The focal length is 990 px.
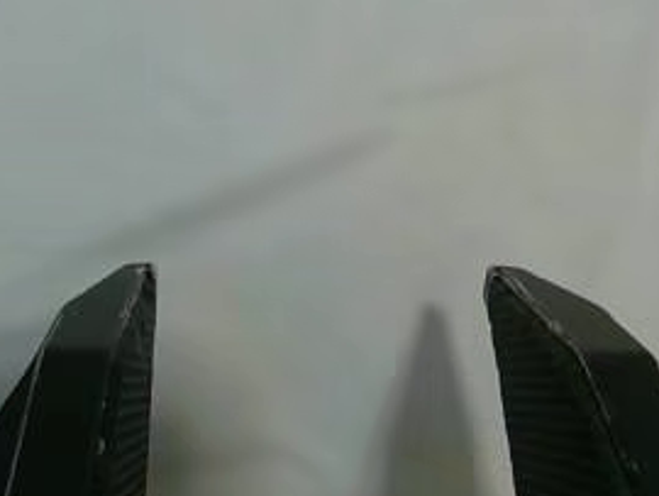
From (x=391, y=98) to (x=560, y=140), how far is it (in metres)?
0.028

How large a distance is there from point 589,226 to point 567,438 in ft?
0.226

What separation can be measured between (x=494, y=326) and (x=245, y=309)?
0.035 metres

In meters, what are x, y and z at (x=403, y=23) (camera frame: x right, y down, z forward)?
(0.012, -0.036, 0.158)

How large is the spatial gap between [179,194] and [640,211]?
0.071 meters

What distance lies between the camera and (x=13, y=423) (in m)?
0.081

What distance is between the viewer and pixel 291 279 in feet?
0.459

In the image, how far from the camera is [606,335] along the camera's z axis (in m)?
0.096

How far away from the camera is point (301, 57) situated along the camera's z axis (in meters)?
0.151

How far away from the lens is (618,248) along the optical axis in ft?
0.502

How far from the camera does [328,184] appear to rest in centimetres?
14.5

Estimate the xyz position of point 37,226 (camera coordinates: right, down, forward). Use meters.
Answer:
(-0.041, -0.003, 0.134)

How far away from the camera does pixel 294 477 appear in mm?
133

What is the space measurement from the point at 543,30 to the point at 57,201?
8.4cm

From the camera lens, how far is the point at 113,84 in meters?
0.143

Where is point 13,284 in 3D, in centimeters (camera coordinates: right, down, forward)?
(-4.3, 0.5, 13.2)

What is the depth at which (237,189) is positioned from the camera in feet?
0.464

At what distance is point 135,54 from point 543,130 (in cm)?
6.4
